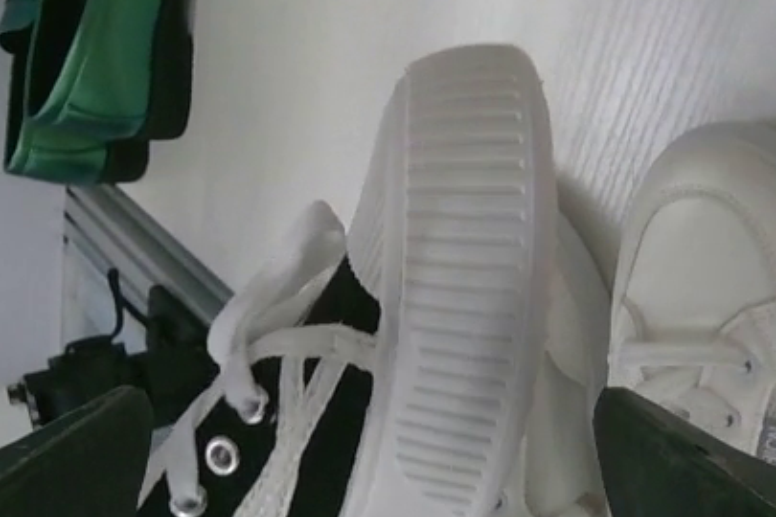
**Question:** With a barrier placed midway between the sole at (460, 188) and the black-and-white sneaker at (320, 494), which side of it in the image, left or right, would the arm reach to grab the sole?
**Answer:** right

**Question:** With y measured downward from the top of the image, whose center has the higher y number, the sole or the chunky white sneaker at (750, 303)?
**Answer:** the chunky white sneaker

**Question:** If a robot asked for the item further right, in the camera's view, chose wrongly, which did it take, the sole or the chunky white sneaker at (750, 303)?
**Answer:** the sole

**Question:** Is `depth(the chunky white sneaker at (750, 303)) - depth(the sole)` negative or positive?
**Answer:** positive

**Question:** If the image's left-right axis were reversed, which side of the chunky white sneaker at (750, 303) would the black-and-white sneaker at (320, 494) be on: left or right?
**Answer:** right

**Question:** Working up from the photo's lower edge, would the sole be met later than the black-and-white sneaker at (320, 494)?
**Answer:** yes

